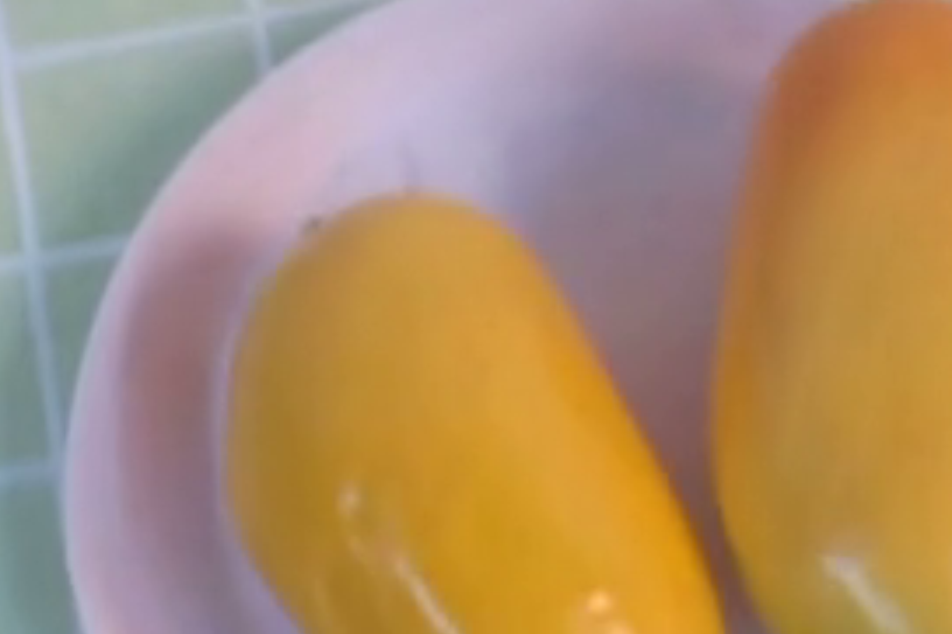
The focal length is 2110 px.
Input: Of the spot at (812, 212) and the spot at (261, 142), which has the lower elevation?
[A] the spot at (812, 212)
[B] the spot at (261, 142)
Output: [B] the spot at (261, 142)
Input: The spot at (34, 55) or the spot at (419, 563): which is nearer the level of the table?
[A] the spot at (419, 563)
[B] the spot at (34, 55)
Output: [B] the spot at (34, 55)
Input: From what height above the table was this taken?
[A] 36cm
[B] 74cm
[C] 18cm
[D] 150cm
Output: [A] 36cm
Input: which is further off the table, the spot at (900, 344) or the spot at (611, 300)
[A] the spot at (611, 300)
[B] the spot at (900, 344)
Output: [B] the spot at (900, 344)
